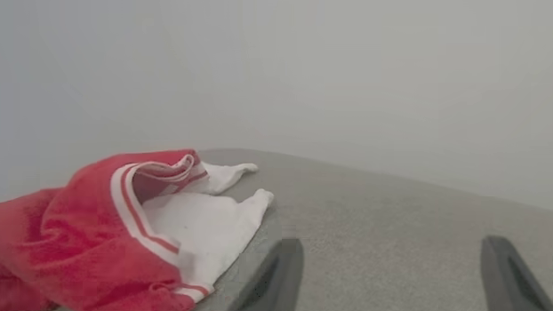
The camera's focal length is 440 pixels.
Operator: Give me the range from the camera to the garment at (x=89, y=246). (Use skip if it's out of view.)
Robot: 323 mm
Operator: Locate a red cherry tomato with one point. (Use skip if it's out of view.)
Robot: skip
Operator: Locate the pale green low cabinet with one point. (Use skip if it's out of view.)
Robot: skip
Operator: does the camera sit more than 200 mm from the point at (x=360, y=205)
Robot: yes
